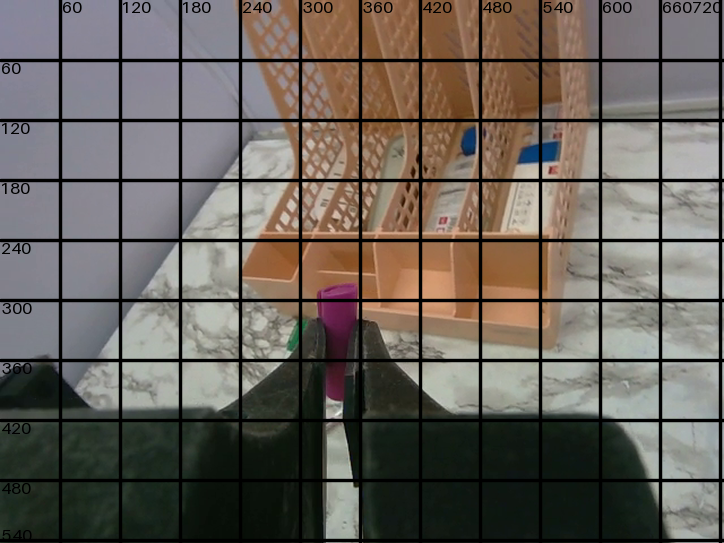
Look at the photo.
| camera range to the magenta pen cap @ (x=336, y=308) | 0.138 metres |
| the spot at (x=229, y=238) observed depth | 0.711 metres |
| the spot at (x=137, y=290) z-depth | 0.762 metres |
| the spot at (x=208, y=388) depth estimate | 0.549 metres |
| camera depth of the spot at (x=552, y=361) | 0.385 metres |
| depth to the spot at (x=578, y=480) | 0.031 metres |
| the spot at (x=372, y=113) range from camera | 0.571 metres |
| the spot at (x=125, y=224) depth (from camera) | 0.730 metres |
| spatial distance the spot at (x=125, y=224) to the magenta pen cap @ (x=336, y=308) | 0.713 metres |
